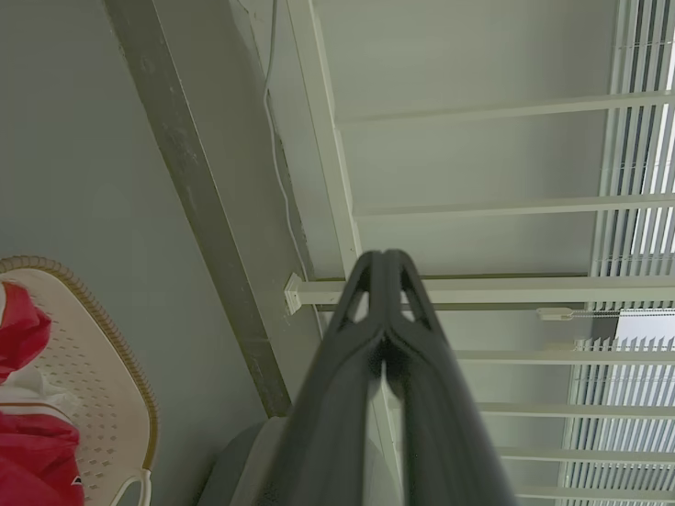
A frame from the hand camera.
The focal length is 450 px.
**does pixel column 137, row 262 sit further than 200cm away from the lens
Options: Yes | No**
No

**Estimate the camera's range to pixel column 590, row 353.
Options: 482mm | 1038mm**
1038mm

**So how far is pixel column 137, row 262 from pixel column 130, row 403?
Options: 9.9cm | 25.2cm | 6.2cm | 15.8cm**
25.2cm

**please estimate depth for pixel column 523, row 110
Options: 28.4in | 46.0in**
28.4in

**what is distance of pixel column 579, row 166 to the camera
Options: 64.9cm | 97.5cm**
97.5cm

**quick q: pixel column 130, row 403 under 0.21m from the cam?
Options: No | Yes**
No

